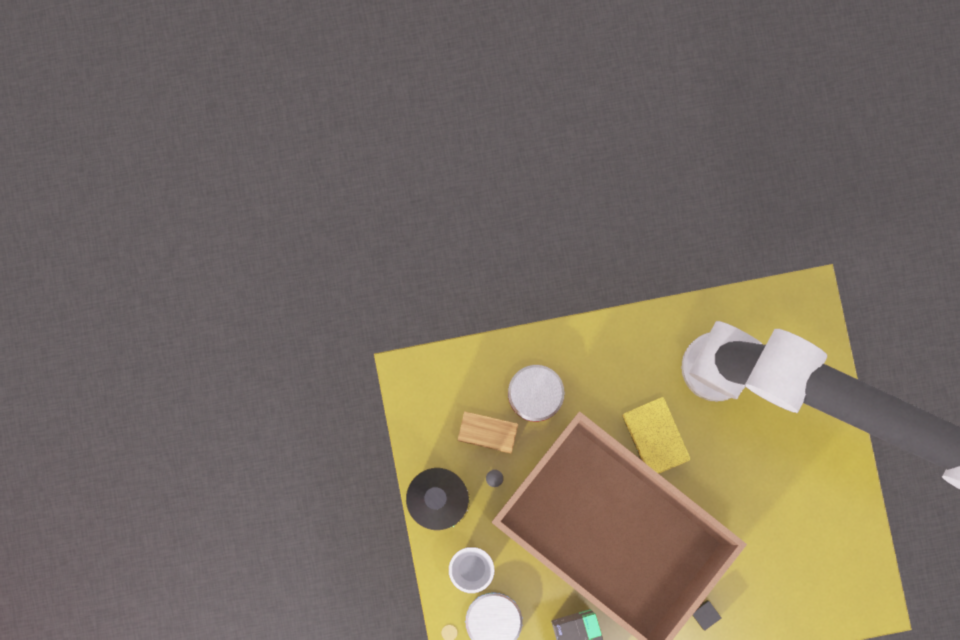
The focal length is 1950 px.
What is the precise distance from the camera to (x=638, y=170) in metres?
3.77

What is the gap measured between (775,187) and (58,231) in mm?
1389

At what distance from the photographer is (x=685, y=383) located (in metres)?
2.98

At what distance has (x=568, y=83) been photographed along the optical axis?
3792 mm

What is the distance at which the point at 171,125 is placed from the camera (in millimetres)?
3788

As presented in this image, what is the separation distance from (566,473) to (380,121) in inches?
42.43

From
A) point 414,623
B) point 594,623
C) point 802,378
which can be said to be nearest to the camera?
point 802,378

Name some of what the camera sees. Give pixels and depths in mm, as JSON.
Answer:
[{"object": "block", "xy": [706, 615], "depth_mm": 2915}]

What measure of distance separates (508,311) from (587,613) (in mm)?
1000

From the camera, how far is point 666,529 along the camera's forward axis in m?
2.96

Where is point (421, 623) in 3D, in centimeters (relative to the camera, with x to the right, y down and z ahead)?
(-11.1, 57.4, 368.9)

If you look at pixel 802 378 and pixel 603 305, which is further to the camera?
pixel 603 305

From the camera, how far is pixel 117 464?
3.72 metres

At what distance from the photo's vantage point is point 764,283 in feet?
9.83

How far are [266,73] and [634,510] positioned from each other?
1310 millimetres

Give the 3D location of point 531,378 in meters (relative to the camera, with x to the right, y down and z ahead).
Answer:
(0.078, 0.089, 2.949)

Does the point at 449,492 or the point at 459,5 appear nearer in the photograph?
the point at 449,492

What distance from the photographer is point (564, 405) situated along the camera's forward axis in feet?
9.78
